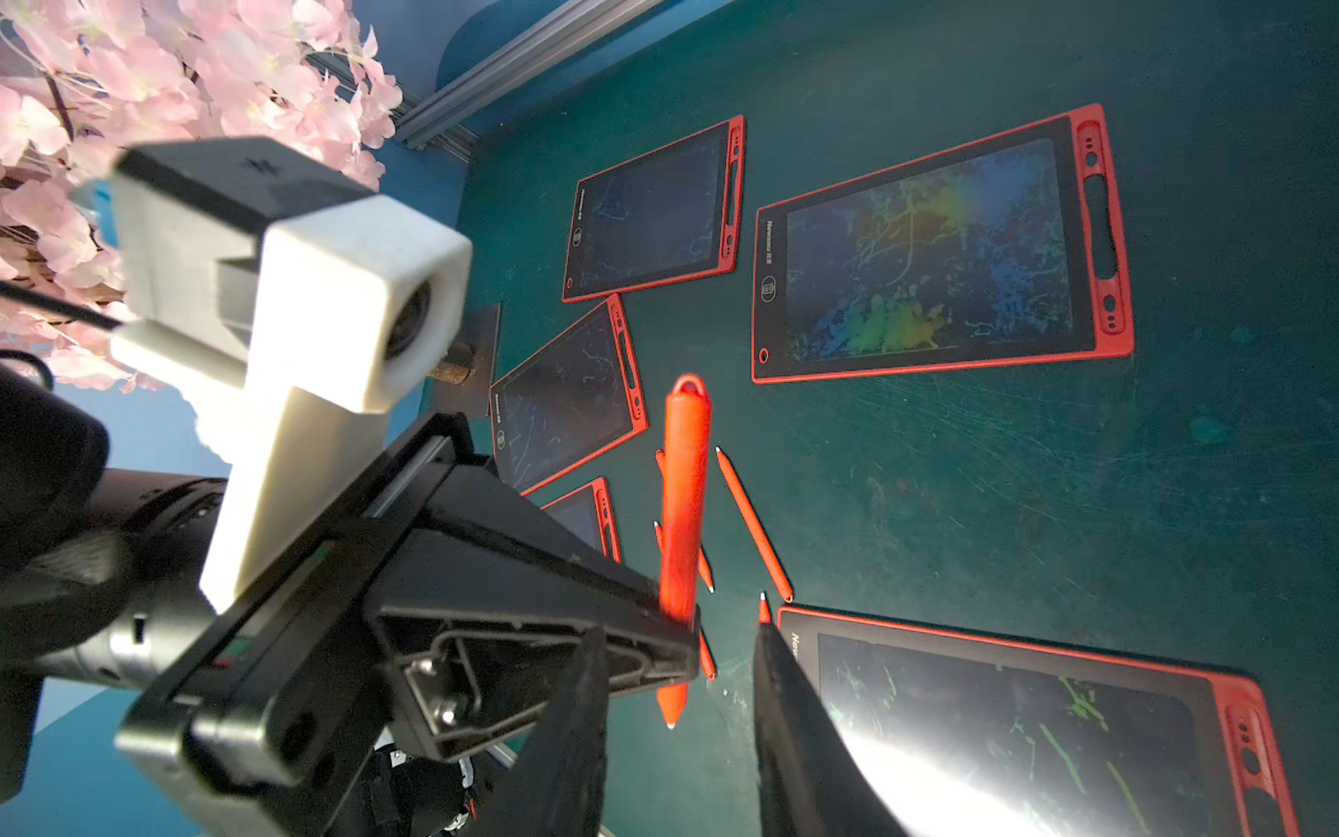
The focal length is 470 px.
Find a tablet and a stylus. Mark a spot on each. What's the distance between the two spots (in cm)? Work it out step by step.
Tablet: at (955, 259), depth ~ 30.9 cm
Stylus: at (722, 460), depth ~ 38.1 cm
Gap in the image plane ~ 19.6 cm
Depth gap = 38.1 - 30.9 = 7.2 cm
Total distance = sqrt(gap in the image plane**2 + depth gap**2) = sqrt(19.6**2 + 7.2**2) = 20.9 cm
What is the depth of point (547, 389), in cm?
52.5
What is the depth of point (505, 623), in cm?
11.3
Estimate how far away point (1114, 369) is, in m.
0.253
